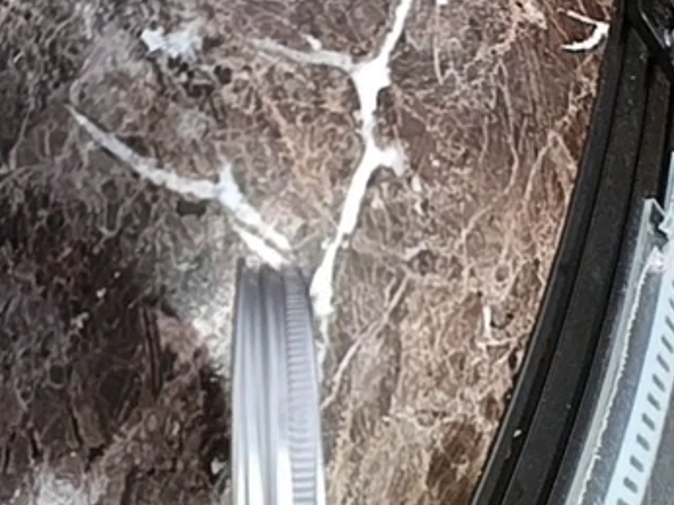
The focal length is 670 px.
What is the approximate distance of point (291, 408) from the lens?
0.087 meters

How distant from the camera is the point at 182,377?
16.6 cm

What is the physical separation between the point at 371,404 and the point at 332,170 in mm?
72

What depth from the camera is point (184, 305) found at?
168mm

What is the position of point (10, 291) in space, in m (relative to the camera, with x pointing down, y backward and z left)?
(0.010, -0.141, 0.074)

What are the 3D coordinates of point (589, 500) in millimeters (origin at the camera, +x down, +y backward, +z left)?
(109, -269, -112)

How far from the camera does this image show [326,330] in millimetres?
195

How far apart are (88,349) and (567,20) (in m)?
0.264

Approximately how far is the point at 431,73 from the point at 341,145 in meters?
0.053

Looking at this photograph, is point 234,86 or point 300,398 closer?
point 300,398

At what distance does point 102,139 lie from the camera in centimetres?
15.8

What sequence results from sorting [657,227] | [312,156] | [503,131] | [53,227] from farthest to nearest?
[657,227], [503,131], [312,156], [53,227]

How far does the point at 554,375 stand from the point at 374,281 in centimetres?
10.3

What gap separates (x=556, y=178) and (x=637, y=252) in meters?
0.073

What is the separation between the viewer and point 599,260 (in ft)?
0.951

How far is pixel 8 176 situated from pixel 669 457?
1.099 feet

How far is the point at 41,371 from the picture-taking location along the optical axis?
14.4 centimetres

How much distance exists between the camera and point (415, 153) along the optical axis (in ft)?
0.735

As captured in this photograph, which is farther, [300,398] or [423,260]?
[423,260]

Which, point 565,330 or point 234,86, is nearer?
point 234,86

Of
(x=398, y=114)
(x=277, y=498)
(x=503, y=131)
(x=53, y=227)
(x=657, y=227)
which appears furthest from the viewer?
(x=657, y=227)

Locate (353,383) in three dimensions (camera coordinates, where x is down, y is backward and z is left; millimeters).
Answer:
(39, -199, -5)

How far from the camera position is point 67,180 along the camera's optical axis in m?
0.151
